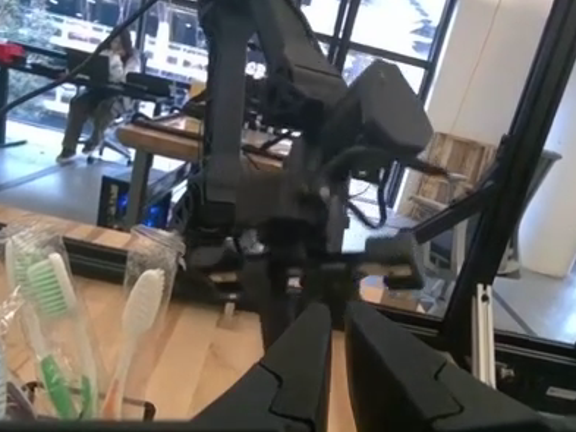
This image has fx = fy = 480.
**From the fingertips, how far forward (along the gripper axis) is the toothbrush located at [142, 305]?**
101 mm

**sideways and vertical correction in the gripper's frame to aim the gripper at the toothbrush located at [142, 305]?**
Left 83 mm, down 50 mm

